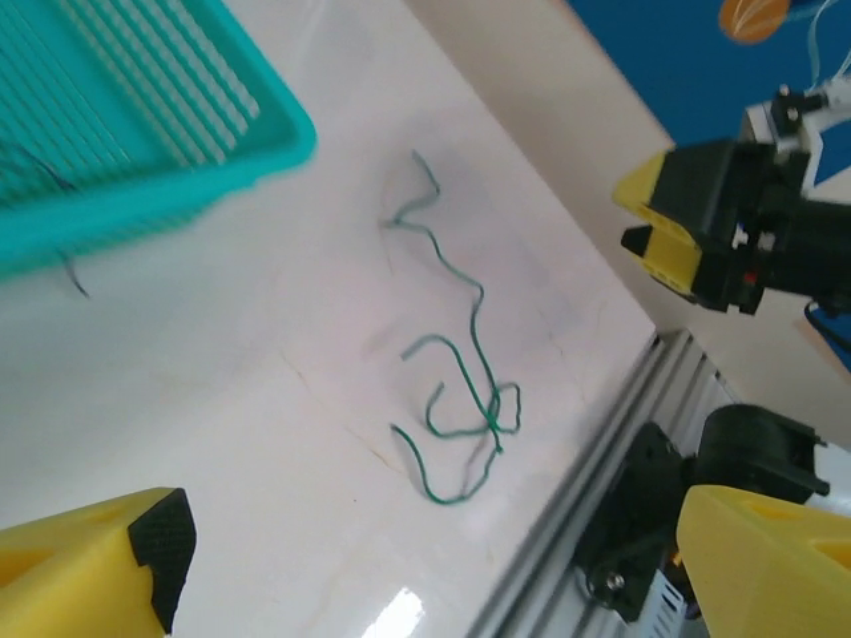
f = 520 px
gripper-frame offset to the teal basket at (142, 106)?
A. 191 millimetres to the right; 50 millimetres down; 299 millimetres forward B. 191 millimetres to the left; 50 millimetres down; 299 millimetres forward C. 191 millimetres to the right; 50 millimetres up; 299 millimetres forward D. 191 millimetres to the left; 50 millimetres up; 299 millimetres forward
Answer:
D. 191 millimetres to the left; 50 millimetres up; 299 millimetres forward
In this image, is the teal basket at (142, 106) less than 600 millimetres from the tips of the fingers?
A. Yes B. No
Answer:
A. Yes
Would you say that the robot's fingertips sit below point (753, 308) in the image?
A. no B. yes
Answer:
B. yes
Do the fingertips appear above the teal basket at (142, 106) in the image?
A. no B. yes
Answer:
A. no
